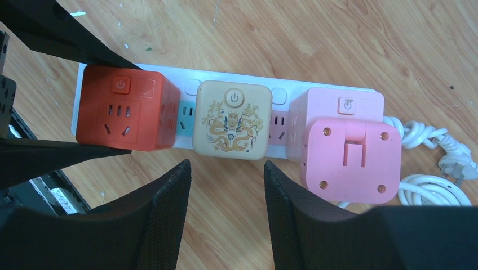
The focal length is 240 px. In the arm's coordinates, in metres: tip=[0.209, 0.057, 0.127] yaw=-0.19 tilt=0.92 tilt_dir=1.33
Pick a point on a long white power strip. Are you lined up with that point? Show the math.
Long white power strip: pixel (186, 78)
Spot straight below the gripper: (226, 162)
Gap right in the picture ≈ -0.037 m
Gap up in the picture ≈ 0.077 m
Picture right, in the arm's axes = (cos(yaw), sin(yaw)) = (cos(-0.19), sin(-0.19)) = (0.982, -0.189)
Picture up, in the arm's axes = (-sin(yaw), cos(yaw)) = (0.189, 0.982)
Move = gap right × picture right + gap up × picture up = -0.037 × (0.982, -0.189) + 0.077 × (0.189, 0.982) = (-0.022, 0.083) m
New position = tip + move = (0.209, 0.057) + (-0.022, 0.083) = (0.187, 0.140) m
Length of the move = √((-0.022)² + 0.083²) = 0.086 m
Lined up (within 0.02 m)? 0.086 ≥ 0.02, so no
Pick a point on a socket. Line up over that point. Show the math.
Socket: pixel (279, 116)
Spot straight below the gripper: (226, 162)
Gap right in the picture ≈ 0.049 m
Gap up in the picture ≈ 0.040 m
Picture right, in the arm's axes = (cos(yaw), sin(yaw)) = (cos(-0.19), sin(-0.19)) = (0.982, -0.189)
Picture up, in the arm's axes = (-sin(yaw), cos(yaw)) = (0.189, 0.982)
Move = gap right × picture right + gap up × picture up = 0.049 × (0.982, -0.189) + 0.040 × (0.189, 0.982) = (0.056, 0.030) m
New position = tip + move = (0.209, 0.057) + (0.056, 0.030) = (0.265, 0.087) m
Length of the move = √(0.056² + 0.030²) = 0.064 m
Lined up before moving (within 0.02 m)? 0.064 ≥ 0.02, so no
